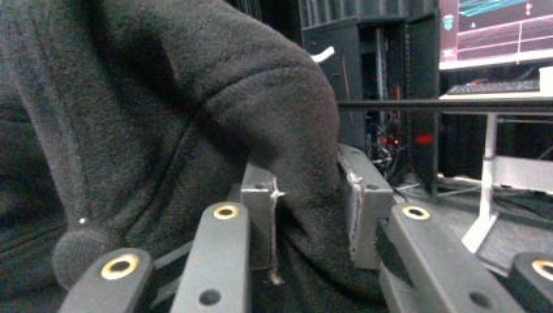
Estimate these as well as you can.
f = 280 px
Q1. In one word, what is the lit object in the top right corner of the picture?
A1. Monitor

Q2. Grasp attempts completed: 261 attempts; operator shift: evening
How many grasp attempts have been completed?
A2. A total of 261 grasp attempts have been completed.

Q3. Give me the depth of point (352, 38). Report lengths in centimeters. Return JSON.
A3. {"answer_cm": 150}

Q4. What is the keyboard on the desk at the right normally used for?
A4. It is normally used for typing text and commands into a computer.

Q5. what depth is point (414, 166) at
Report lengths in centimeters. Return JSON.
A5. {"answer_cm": 190}

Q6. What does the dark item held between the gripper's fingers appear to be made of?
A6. Soft, fuzzy fabric

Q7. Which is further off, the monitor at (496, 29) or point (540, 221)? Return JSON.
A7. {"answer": "point (540, 221)"}

